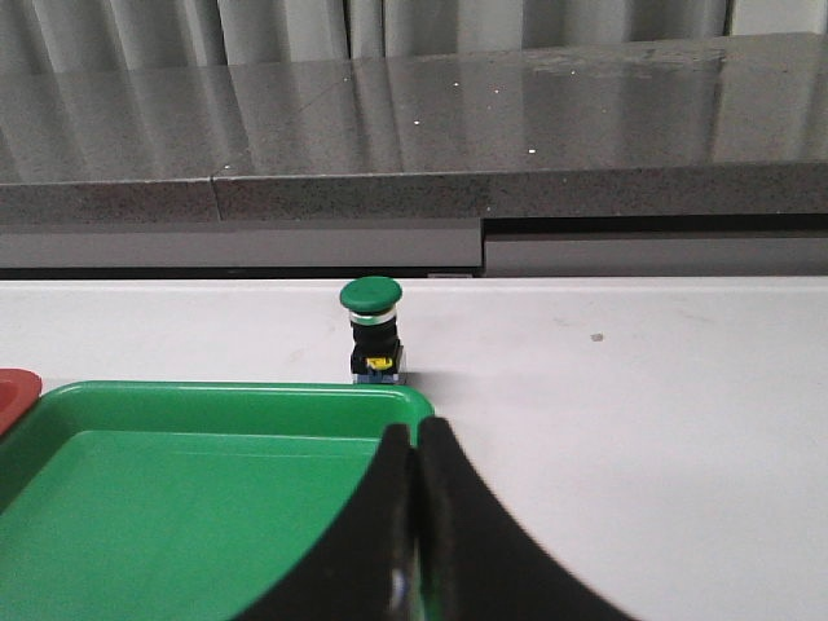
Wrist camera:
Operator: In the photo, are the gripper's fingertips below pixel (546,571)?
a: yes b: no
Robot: b
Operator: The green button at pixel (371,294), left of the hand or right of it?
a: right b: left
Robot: b
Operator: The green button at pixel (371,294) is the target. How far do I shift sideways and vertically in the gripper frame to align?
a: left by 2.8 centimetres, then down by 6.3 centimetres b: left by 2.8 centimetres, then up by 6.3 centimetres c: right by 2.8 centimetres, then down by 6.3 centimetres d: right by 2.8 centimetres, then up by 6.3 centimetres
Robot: a
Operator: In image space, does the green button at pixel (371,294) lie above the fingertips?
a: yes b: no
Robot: a
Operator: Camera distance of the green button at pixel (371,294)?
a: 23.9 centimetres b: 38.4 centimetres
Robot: b
